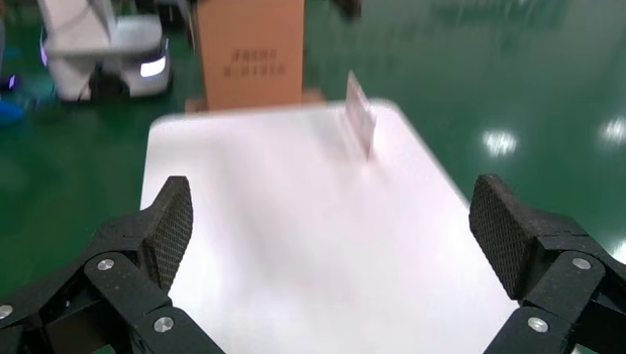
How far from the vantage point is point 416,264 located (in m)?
0.649

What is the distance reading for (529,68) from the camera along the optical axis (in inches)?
104.40

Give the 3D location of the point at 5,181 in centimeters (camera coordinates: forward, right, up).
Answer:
(183.1, -130.5, -1.7)

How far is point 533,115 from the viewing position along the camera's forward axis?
229.2 cm

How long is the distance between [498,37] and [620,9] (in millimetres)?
1096

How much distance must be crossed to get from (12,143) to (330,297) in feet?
6.698

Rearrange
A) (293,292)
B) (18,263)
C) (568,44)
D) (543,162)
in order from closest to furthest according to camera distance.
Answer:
(293,292), (18,263), (543,162), (568,44)

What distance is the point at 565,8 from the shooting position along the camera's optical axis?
129.14 inches

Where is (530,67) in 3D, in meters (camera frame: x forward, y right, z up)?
(2.652, 1.312, 0.665)

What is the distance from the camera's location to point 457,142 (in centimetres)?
214.0

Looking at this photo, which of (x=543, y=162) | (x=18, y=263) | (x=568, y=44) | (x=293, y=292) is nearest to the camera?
(x=293, y=292)

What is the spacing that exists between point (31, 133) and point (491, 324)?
87.41 inches

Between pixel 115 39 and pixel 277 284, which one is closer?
pixel 277 284

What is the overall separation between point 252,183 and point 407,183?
0.890ft

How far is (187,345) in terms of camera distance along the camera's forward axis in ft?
0.257

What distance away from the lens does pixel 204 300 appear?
0.615 m

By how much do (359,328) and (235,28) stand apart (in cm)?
145.0

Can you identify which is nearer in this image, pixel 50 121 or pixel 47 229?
pixel 47 229

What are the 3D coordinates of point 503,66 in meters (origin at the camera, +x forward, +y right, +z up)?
(2.676, 1.157, 0.677)

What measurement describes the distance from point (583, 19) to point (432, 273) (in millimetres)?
3305

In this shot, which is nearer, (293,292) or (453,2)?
(293,292)

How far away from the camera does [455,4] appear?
11.153 ft

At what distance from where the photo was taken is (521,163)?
2.021 meters
